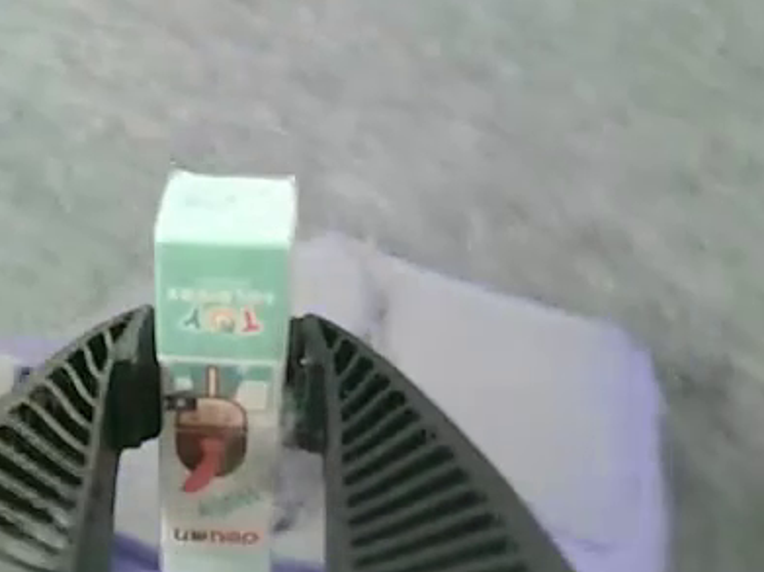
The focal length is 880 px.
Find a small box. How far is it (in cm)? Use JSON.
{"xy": [221, 225], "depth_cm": 11.8}
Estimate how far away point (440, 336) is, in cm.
34.1
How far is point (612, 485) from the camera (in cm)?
29.6
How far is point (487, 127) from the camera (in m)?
0.39
